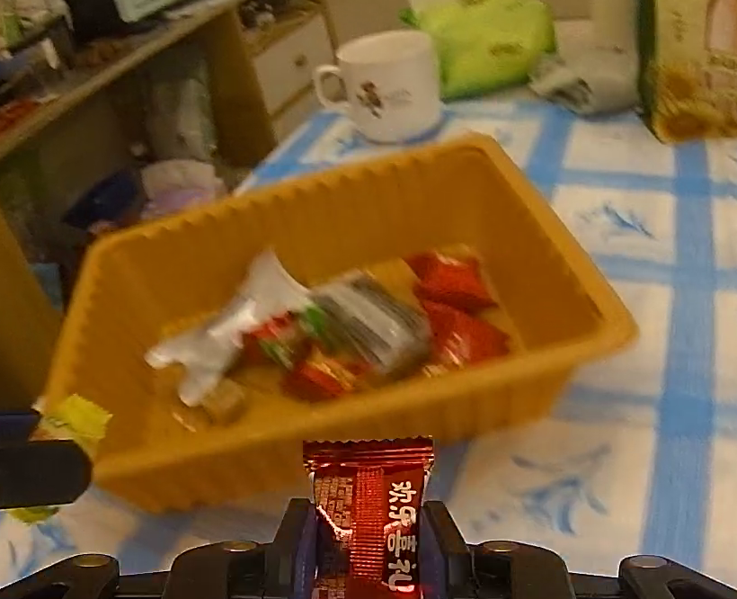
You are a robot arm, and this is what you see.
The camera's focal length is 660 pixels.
Depth to the spot at [441, 439], please. Answer in a sentence.
Its depth is about 31.4 centimetres.
If you stretched a string from the spot at [48, 230] straight to the spot at [334, 470], how long would it be? Tell me briefly.
Around 117.5 centimetres, point to point.
Estimate the real-world distance between the spot at [143, 414] and the spot at [441, 439]. Tell me briefly.
Somewhere around 17.4 centimetres.
What's nearer the camera in this picture, the spot at [143, 414] or the spot at [48, 230]? Answer in a sentence.
The closer one is the spot at [143, 414].
Estimate the distance between the camera and the spot at [118, 4]. Answer in a sentence.
The camera is 98.7 centimetres from the spot at [118, 4].
